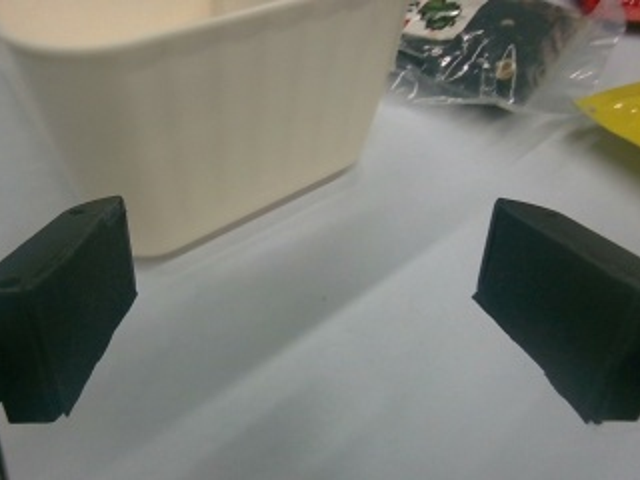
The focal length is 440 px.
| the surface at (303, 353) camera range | 6.1 inches |
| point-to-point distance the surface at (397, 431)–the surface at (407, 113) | 7.8 inches |
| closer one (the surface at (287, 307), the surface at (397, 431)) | the surface at (397, 431) |
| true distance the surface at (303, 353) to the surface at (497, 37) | 9.7 inches |
